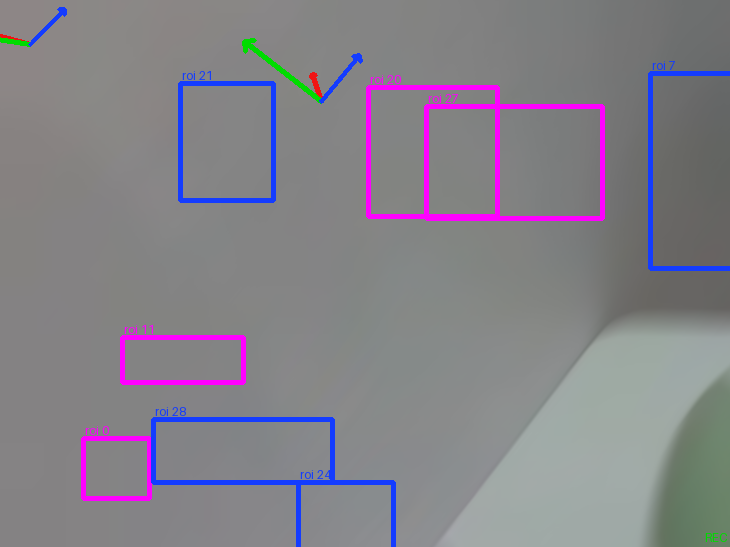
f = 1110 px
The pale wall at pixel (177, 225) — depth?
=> Roughly 46.1 centimetres
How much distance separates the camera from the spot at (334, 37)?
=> Roughly 54.5 centimetres
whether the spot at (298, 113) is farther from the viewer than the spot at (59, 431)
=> Yes
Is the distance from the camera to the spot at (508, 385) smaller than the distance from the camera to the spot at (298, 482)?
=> No
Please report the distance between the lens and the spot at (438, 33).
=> Roughly 62.1 centimetres
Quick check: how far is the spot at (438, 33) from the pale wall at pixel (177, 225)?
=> Roughly 22.9 centimetres
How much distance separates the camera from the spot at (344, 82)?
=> Roughly 55.1 centimetres
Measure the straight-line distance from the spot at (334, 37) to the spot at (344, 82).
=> Roughly 2.2 centimetres
